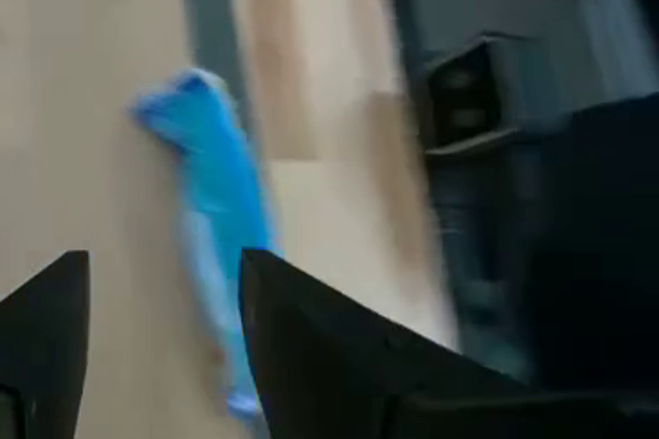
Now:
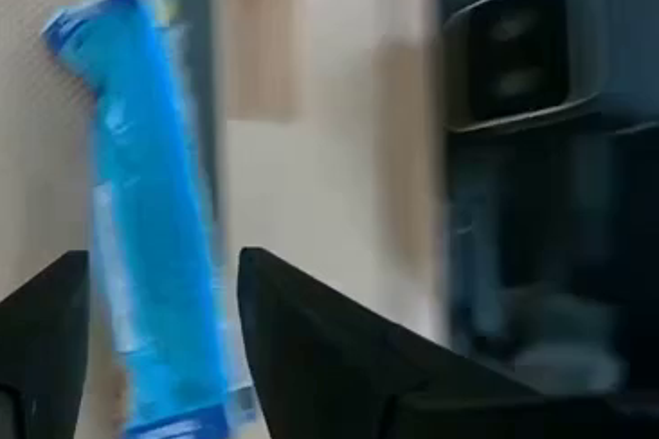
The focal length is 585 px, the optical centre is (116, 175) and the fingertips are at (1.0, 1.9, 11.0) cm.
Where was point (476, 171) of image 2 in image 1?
[447, 185]
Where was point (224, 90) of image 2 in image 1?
[264, 142]
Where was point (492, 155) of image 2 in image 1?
[458, 171]
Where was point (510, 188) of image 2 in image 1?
[475, 194]
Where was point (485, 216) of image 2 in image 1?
[458, 219]
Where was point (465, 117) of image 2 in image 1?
[435, 143]
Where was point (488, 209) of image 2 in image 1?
[460, 213]
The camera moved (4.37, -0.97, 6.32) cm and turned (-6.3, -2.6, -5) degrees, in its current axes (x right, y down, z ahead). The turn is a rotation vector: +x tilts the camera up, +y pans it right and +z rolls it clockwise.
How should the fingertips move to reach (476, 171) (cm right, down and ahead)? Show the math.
In image 1: (447, 185)
Lens distortion: small
With the camera's turn undone = (447, 185) rotated by (6.3, 2.6, 5) degrees = (484, 151)
Shift in y = 151 - 171 = -20 px
Pixels from centre = 151 - 175 = -24 px
Depth = (focal length × move down - pixels from centre × move ahead) / shift = (585 × (-0.97) - (-24) × 6.32) / (-20) = (-567.45 - (-151.68)) / (-20) = -415.77 / (-20) = 20.8 cm
Right of the camera = (x - centre x) × depth / focal length = (476 - 116) × 20.8 / 585 = 12.8 cm
Down from the camera = (y - centre y) × depth / focal length = (171 - 175) × 20.8 / 585 = -0.1 cm
Offset = (right, down, depth) - fingertips = (12.8, -0.1, 20.8) - (1.0, 1.9, 11.0) = (11.8, -2.0, 9.8) cm
Between the fingers? no
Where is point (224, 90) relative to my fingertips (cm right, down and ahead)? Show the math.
In image 1: (264, 142)
Lens distortion: small
With the camera's turn undone = (264, 142) rotated by (6.3, 2.6, 5) degrees = (300, 91)
Shift in x = 300 - 224 = 76 px
Pixels from centre = 300 - 116 = 184 px
Depth = (focal length × move right - pixels from centre × move ahead) / shift = (585 × 4.37 - 184 × 6.32) / 76 = (2556.45 - 1162.88) / 76 = 1393.57 / 76 = 18.3 cm
Right of the camera = (x - centre x) × depth / focal length = (224 - 116) × 18.3 / 585 = 3.4 cm
Down from the camera = (y - centre y) × depth / focal length = (90 - 175) × 18.3 / 585 = -2.7 cm
Offset = (right, down, depth) - fingertips = (3.4, -2.7, 18.3) - (1.0, 1.9, 11.0) = (2.4, -4.6, 7.3) cm
Between the fingers? no
